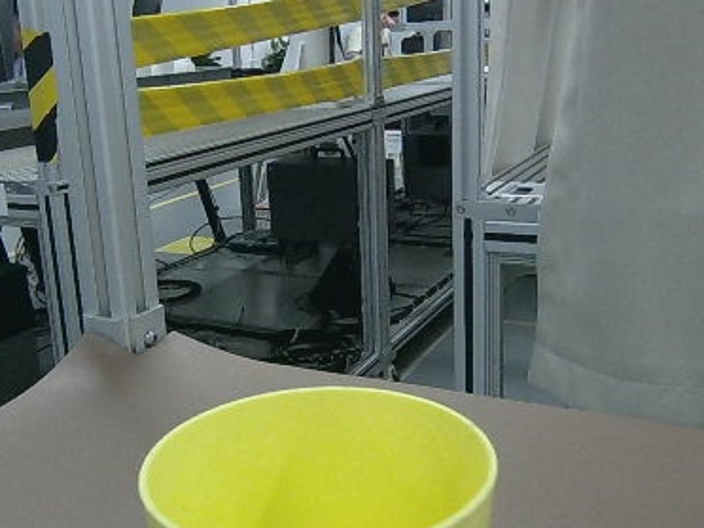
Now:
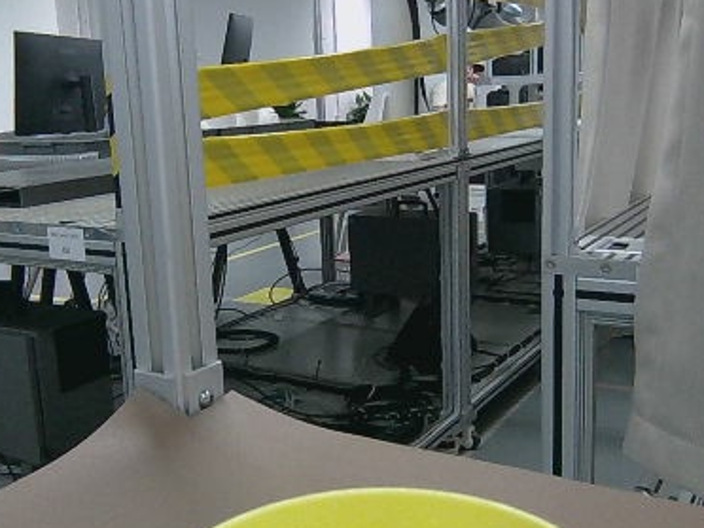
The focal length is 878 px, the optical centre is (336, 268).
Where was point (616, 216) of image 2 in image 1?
[520, 163]
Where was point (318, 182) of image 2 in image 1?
[240, 132]
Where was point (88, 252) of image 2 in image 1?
[9, 206]
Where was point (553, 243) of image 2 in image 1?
[463, 188]
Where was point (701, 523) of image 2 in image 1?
[577, 423]
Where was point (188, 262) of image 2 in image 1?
[129, 212]
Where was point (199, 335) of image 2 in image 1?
[143, 281]
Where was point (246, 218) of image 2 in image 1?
[169, 169]
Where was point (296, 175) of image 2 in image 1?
[216, 125]
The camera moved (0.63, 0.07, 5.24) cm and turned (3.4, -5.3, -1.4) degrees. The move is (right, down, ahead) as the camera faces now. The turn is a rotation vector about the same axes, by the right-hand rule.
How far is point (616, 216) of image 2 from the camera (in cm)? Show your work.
In image 1: (520, 163)
Lens distortion: small
Corrected for the turn = (520, 163) rotated by (-3.4, 5.3, 1.4) degrees = (607, 219)
Parallax in x = 607 - 616 = -9 px, too small to triangulate
Depth by eye ~ 120.7 cm
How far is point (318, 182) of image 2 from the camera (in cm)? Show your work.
In image 1: (240, 132)
Lens distortion: small
Corrected for the turn = (240, 132) rotated by (-3.4, 5.3, 1.4) degrees = (325, 184)
Parallax in x = 325 - 318 = 7 px, too small to triangulate
Depth by eye ~ 169.4 cm
